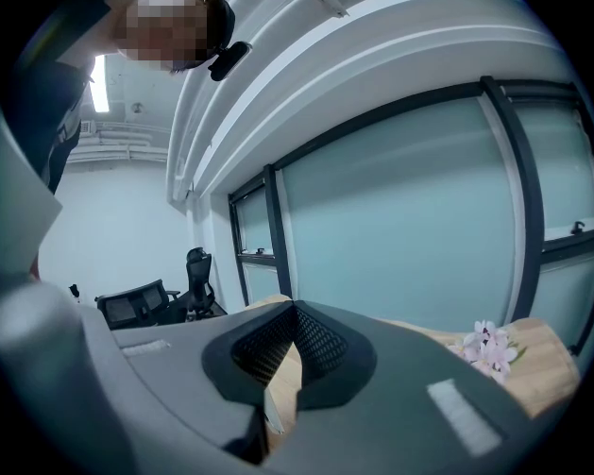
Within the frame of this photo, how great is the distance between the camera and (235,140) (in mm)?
1020

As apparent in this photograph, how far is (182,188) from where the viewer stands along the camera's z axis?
1632 mm

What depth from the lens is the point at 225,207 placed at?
1786mm

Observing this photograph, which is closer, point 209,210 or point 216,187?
point 216,187

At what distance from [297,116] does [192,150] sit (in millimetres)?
994

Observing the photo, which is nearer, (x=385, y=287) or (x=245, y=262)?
(x=385, y=287)

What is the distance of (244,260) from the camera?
5.883ft

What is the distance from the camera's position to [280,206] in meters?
1.239

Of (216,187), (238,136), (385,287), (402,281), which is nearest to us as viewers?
(402,281)

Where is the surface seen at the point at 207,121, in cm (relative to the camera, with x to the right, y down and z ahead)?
(-61.4, -78.7, 70.5)

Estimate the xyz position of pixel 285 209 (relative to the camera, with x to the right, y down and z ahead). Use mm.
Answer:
(-99, -247, 1222)

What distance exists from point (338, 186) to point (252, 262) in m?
1.298

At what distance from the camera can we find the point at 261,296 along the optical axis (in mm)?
1699

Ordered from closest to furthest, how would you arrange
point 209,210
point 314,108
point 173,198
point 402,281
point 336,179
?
point 314,108
point 402,281
point 336,179
point 209,210
point 173,198

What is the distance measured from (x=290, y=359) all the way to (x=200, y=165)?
2.096 m

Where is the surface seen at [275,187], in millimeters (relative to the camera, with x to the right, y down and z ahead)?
(-194, -447, 1220)

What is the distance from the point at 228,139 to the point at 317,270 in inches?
51.91

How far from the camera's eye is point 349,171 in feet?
2.665

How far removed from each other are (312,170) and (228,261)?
1540 millimetres

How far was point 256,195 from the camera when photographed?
4.916 ft

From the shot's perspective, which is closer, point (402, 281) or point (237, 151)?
point (402, 281)

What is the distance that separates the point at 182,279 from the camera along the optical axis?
2061 millimetres

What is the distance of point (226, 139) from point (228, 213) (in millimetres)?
1029
